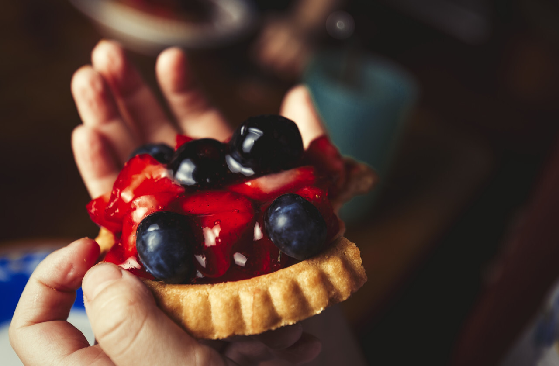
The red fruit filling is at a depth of 5.7 inches.
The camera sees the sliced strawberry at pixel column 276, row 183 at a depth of 6.1 inches.
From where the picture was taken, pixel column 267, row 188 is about 6.1 inches away.
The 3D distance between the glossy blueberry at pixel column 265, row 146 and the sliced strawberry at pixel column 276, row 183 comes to 0.4 inches.
